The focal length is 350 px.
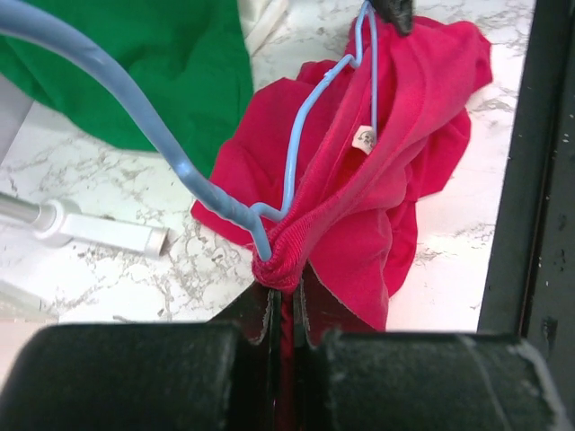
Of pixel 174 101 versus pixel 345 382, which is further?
pixel 174 101

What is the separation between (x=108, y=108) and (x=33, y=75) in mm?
90

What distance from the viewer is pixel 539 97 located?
0.340m

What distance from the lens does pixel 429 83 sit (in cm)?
25.1

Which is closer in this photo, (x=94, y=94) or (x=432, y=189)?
(x=432, y=189)

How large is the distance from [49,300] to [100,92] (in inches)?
11.02

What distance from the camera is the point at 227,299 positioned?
36.8 cm

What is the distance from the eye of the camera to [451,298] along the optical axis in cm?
30.5

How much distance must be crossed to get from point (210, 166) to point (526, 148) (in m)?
0.328

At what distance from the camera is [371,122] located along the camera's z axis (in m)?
0.225

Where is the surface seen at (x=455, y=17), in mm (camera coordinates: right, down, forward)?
(181, -222, 387)

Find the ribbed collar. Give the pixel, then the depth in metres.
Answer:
(280, 269), 0.107 metres

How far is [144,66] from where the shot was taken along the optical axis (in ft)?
1.472

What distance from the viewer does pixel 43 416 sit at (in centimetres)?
2.9

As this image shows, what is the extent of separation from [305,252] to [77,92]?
0.486m

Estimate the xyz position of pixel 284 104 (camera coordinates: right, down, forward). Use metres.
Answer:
(-0.009, -0.123, 0.383)

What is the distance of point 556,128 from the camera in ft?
1.061

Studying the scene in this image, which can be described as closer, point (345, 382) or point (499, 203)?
point (345, 382)
